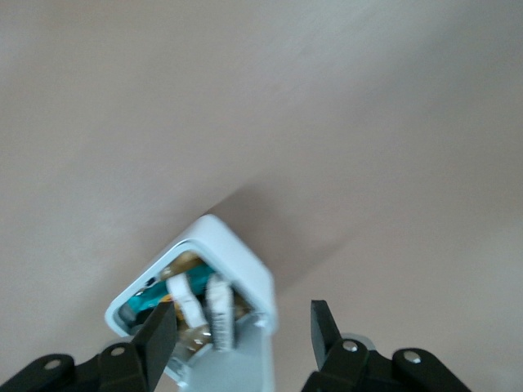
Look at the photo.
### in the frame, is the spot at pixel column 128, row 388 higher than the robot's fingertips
No.

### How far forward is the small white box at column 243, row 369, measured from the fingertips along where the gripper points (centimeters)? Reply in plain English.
The small white box at column 243, row 369: 14.3 centimetres.

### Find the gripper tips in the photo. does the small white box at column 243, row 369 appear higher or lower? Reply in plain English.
In the photo, the small white box at column 243, row 369 appears lower than the gripper tips.

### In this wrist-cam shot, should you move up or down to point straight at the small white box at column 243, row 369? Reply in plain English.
That's a move down.

